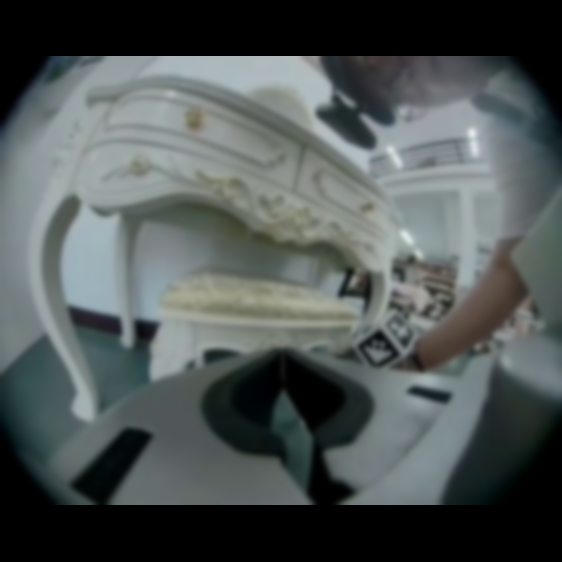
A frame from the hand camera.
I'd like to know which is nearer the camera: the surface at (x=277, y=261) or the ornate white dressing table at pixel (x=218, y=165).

ornate white dressing table at pixel (x=218, y=165)

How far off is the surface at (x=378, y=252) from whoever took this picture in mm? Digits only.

350

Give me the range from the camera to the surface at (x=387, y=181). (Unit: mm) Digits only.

2049

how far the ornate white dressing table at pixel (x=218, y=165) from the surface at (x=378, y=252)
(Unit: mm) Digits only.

429

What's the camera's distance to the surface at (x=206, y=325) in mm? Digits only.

167

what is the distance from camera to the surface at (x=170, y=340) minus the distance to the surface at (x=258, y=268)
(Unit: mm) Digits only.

-516

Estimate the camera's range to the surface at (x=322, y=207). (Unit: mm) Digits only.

267

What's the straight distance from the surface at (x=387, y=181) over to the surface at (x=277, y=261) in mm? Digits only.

3208

